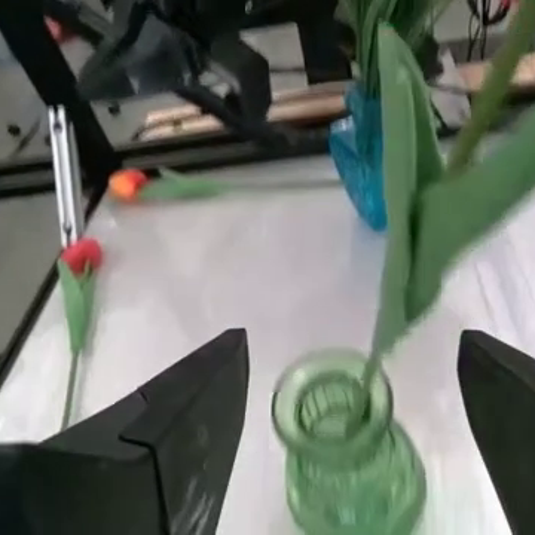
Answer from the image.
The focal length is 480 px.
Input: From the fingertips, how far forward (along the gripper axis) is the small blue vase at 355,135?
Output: ~322 millimetres
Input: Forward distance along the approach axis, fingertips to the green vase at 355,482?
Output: ~76 millimetres
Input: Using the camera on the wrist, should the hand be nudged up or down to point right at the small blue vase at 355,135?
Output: up
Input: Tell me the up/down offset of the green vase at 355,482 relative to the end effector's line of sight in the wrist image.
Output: down: 111 millimetres
